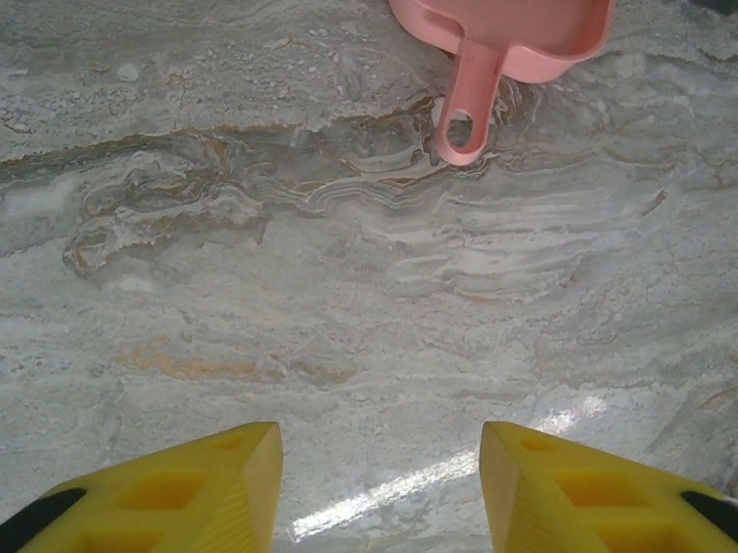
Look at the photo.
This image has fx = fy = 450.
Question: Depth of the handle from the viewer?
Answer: 24.4 cm

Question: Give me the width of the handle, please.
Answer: 2.6 cm

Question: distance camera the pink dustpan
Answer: 25.0 cm

